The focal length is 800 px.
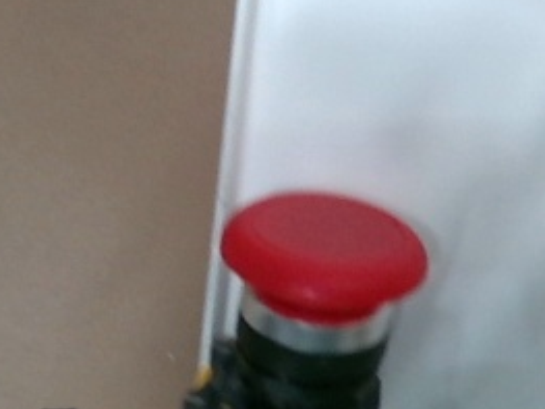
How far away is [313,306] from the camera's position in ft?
0.650

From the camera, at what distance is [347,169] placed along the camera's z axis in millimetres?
258

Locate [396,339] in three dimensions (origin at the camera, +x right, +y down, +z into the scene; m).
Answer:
(0.042, 0.045, 0.270)

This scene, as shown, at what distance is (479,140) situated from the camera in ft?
0.804

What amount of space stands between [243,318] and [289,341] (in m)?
0.014

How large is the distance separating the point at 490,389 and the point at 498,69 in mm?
108

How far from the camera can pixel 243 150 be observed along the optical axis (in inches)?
10.43

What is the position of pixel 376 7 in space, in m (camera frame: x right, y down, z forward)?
(0.032, -0.061, 0.244)

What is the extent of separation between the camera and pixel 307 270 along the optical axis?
19.8 cm

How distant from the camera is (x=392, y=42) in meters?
0.244

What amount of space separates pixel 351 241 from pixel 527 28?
8.6cm

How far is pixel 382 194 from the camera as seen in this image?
257mm

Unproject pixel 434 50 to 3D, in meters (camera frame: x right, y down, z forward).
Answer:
(0.050, -0.047, 0.241)

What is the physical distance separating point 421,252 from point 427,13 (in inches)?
2.96

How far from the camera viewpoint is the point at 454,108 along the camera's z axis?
0.244 metres

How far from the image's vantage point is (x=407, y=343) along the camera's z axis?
0.885ft
